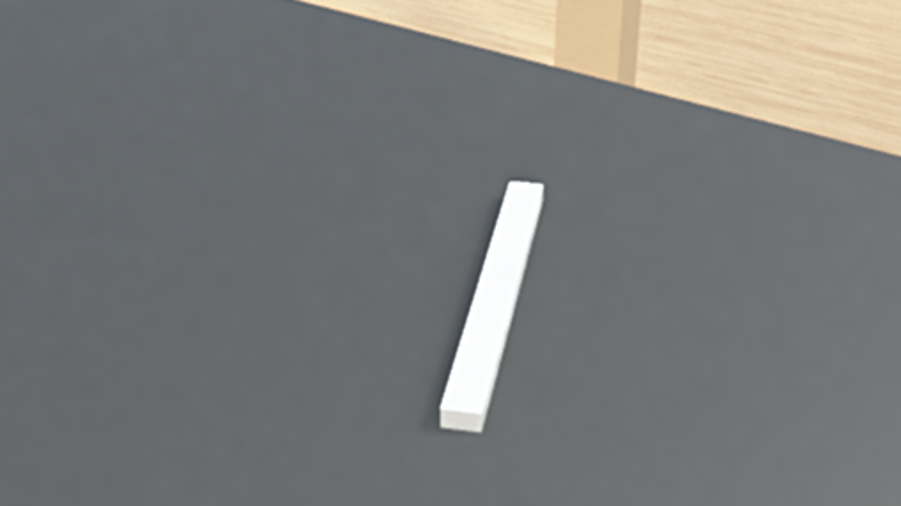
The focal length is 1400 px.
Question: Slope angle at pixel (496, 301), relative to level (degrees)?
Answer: 0

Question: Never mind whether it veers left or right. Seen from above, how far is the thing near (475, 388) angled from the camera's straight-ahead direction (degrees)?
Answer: 11

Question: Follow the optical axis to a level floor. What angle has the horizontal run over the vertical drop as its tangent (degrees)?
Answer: 56

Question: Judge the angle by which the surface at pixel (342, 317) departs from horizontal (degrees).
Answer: 0

